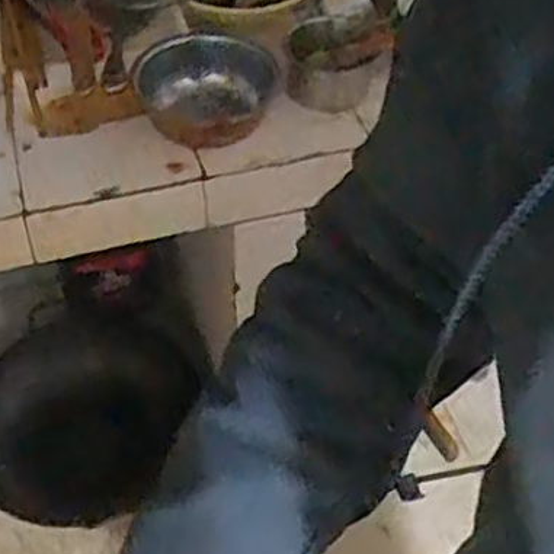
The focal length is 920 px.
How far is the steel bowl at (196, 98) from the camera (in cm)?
107.4
